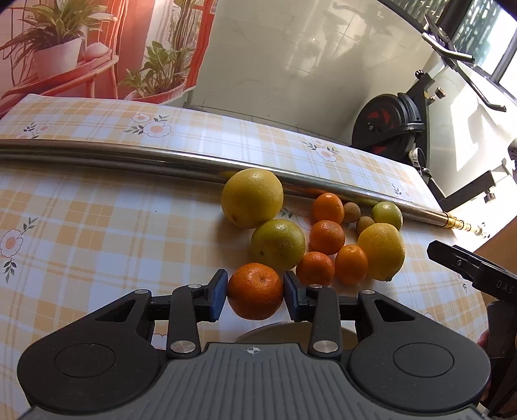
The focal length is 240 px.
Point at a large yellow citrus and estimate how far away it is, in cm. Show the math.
Position in the image: (252, 197)
Edges: (223, 211), (280, 183)
Span in the image = √((280 - 223)² + (211 - 183)²) = 64 px
True span ≈ 5.9 cm
Distance = focal length × true span / span in the image = 240 × 5.9 / 64 = 22.1 cm
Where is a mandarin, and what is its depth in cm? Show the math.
Position in the image: (255, 290)
Edges: (255, 262), (255, 320)
Span in the image = 320 - 262 = 58 px
True span ≈ 3.3 cm
Distance = focal length × true span / span in the image = 240 × 3.3 / 58 = 13.7 cm
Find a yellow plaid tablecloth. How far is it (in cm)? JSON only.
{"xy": [96, 226], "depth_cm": 18.6}
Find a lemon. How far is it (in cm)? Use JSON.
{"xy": [381, 251], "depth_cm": 22.4}
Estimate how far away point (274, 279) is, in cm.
13.3
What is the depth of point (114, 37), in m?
0.445
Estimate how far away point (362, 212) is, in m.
0.310
